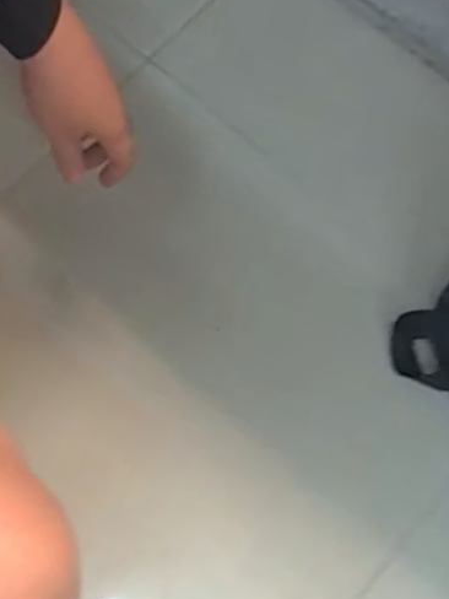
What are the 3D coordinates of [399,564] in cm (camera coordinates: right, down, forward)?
(18.5, 28.1, 80.8)

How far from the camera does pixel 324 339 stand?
2.926 ft

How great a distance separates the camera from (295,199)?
3.058 ft

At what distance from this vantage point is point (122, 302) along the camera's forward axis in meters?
0.909

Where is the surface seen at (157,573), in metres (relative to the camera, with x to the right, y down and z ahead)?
(-0.073, 0.297, 0.814)

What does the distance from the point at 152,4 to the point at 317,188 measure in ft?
1.038

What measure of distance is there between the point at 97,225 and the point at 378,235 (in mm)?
337

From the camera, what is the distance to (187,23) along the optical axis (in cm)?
97.2

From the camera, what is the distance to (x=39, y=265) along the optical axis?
90.8 centimetres

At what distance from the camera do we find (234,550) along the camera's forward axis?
82.3cm

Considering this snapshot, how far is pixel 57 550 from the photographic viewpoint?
1.282 ft

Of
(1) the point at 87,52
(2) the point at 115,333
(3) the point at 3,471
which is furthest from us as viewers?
(2) the point at 115,333

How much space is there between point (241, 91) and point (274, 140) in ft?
0.244

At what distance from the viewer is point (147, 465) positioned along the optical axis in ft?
2.804

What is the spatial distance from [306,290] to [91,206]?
277 mm

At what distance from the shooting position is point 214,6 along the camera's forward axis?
98.4cm

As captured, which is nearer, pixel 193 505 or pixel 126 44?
pixel 193 505

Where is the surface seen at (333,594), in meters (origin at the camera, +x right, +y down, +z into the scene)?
(0.114, 0.312, 0.798)

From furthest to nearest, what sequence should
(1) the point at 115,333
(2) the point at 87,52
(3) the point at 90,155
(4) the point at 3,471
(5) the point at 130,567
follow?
(1) the point at 115,333
(5) the point at 130,567
(3) the point at 90,155
(2) the point at 87,52
(4) the point at 3,471

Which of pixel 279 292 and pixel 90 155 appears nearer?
pixel 90 155

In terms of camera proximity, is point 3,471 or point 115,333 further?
point 115,333

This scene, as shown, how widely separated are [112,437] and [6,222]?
0.940ft

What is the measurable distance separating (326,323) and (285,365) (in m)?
0.069
